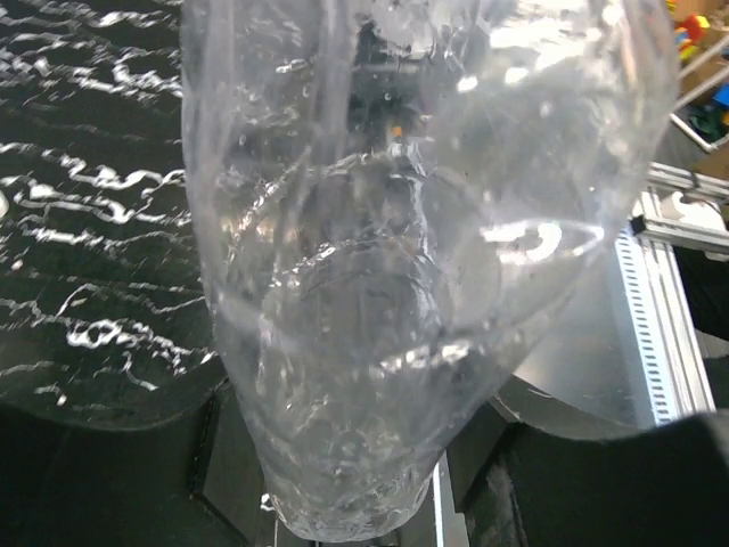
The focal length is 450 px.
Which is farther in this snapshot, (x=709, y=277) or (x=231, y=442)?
(x=709, y=277)

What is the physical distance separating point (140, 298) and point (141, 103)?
0.779 ft

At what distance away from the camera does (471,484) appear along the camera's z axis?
9.6cm

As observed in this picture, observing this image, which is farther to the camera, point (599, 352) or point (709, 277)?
point (709, 277)

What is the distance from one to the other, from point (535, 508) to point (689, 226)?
0.86 meters

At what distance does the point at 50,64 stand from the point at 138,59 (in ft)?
0.30

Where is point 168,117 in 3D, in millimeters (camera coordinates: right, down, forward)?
(-232, -187, 517)

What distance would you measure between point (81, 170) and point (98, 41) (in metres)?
0.18

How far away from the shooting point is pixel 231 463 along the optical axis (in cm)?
9.0

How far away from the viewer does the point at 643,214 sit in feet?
2.34

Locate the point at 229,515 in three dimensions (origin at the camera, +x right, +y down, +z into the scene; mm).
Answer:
(-28, 48, 90)

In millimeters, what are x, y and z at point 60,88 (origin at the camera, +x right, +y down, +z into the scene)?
(-338, -210, 487)

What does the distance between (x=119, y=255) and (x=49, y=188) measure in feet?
0.33

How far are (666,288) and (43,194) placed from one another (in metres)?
0.85

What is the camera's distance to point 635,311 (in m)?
0.66

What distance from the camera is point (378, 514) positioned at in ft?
0.38

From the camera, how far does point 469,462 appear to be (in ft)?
0.32

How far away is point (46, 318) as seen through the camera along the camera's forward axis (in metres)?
0.41

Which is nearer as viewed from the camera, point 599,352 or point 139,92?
point 139,92

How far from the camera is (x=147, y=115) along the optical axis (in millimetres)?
510

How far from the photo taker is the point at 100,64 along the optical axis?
0.51 metres

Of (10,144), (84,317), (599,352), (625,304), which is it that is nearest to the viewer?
(84,317)

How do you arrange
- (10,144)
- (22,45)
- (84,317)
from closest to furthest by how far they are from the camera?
(84,317) → (10,144) → (22,45)
